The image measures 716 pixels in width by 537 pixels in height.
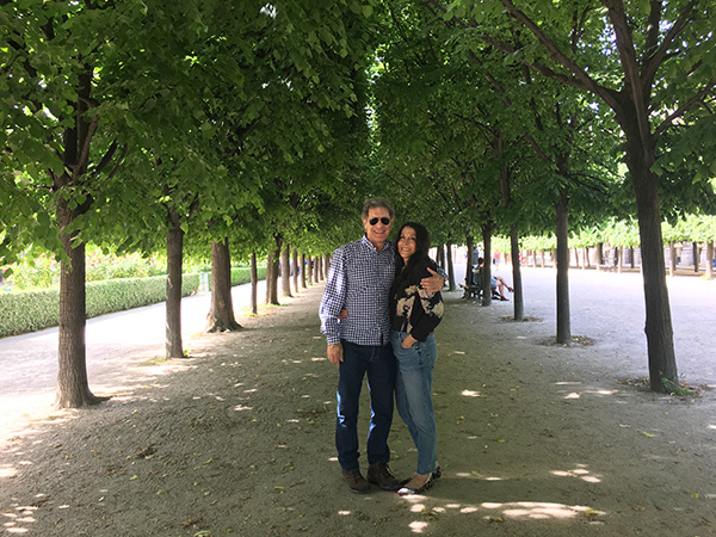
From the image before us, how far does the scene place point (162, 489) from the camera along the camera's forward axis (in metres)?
4.22

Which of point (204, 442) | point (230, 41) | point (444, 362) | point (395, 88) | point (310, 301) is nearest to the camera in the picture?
point (204, 442)

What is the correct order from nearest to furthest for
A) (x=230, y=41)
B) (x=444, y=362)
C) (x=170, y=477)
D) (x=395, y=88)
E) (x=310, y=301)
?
(x=170, y=477)
(x=230, y=41)
(x=444, y=362)
(x=395, y=88)
(x=310, y=301)

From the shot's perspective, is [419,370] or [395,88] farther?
[395,88]

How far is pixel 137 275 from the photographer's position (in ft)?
87.1

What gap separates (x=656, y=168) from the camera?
633 cm

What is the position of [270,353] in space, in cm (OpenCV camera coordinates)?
(-180, 175, 1095)

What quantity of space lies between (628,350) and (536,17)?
19.9 feet

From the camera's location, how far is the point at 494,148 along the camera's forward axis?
14.3 metres

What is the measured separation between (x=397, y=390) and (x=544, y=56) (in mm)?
5149

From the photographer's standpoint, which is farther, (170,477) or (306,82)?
(306,82)

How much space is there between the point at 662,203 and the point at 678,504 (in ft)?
16.7

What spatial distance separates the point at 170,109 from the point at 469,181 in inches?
578

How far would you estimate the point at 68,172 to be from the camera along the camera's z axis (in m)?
6.01

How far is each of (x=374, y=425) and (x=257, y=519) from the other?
3.43ft

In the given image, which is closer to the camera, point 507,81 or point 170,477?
point 170,477

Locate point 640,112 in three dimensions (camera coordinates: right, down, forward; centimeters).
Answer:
(360, -199, 682)

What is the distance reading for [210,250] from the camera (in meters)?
15.2

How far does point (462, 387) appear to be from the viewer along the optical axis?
24.3 feet

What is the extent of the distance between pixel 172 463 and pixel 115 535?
1.33 meters

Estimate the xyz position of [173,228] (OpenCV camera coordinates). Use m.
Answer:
(-3.54, -0.77, 10.27)

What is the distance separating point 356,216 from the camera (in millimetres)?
23656

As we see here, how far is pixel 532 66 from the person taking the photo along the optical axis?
23.6 ft
